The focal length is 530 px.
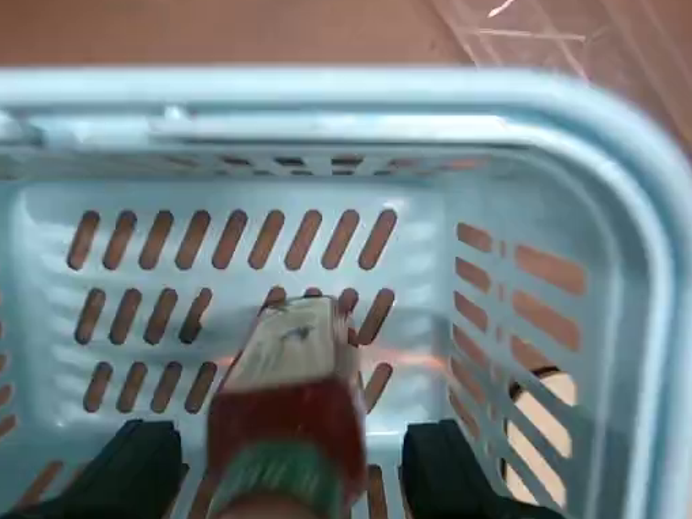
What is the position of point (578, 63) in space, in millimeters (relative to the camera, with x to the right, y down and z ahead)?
(129, -109, 297)

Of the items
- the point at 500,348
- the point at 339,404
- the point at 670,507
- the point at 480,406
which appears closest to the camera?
the point at 670,507

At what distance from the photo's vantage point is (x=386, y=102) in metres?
0.13

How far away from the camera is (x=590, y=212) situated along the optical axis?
0.15m

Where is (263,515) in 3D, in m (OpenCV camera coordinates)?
(-0.023, 0.070, 0.140)

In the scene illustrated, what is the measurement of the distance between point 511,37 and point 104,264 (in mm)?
268

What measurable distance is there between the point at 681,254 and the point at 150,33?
0.910 ft

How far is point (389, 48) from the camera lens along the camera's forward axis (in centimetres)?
29.4

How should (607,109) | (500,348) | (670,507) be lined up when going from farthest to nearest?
(500,348), (670,507), (607,109)

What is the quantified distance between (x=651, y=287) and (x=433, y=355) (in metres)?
0.19

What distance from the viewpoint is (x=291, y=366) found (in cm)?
21.2

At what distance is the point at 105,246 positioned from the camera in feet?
1.01

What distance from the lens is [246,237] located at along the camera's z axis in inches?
12.16

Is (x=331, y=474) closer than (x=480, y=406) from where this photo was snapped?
Yes

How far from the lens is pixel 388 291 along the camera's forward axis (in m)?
0.32

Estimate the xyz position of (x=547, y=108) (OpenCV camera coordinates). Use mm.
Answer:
(48, -36, 127)

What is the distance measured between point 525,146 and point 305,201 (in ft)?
0.61

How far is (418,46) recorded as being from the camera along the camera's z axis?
0.29m

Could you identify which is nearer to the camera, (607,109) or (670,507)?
(607,109)

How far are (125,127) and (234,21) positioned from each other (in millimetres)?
183

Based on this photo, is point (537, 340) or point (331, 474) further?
point (537, 340)

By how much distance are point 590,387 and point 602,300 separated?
2.9 cm

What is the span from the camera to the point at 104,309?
0.31m
